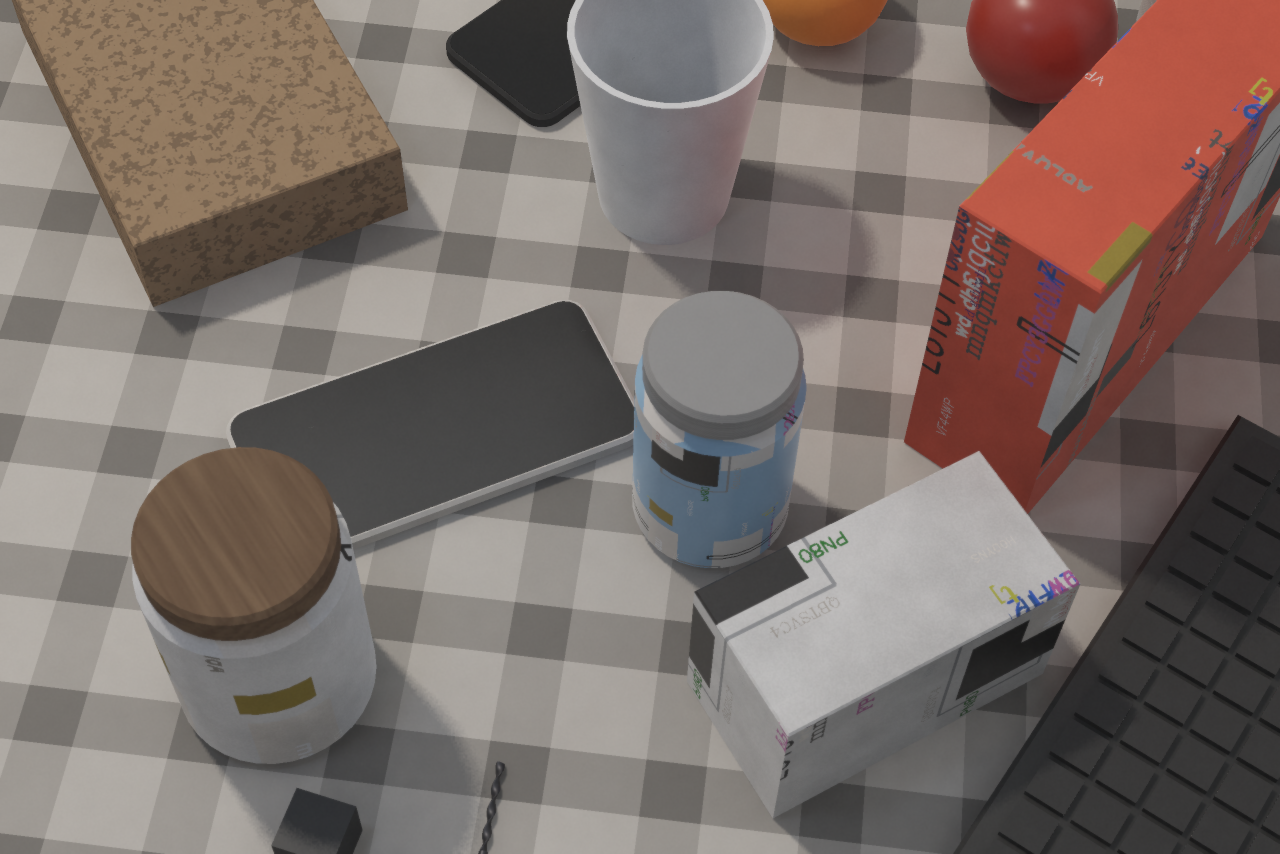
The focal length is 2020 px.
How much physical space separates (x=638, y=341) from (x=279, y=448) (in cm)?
15.7

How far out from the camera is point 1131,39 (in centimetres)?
74.1

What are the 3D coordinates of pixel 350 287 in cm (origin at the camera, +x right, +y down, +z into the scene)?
(-12.4, -6.0, 86.6)

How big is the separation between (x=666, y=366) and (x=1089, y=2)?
30.1 centimetres

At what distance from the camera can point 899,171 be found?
2.972ft

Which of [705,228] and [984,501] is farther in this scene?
[705,228]

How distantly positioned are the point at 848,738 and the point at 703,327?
155 mm

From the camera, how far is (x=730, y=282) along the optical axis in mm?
871

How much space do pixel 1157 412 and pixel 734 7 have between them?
0.797 feet

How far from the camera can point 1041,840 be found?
2.356 ft

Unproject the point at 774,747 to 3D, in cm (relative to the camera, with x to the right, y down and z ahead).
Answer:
(4.6, 11.1, 69.7)

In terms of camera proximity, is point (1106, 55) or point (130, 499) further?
point (130, 499)

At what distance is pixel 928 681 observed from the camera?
0.708 metres

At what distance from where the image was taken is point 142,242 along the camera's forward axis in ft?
2.703

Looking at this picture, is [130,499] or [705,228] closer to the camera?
[130,499]

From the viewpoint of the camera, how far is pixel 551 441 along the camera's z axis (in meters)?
0.816

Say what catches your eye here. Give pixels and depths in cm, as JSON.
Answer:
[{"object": "jar", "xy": [254, 604], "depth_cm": 65.6}, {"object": "cup", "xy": [659, 145], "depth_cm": 81.2}]

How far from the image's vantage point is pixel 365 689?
0.746 metres
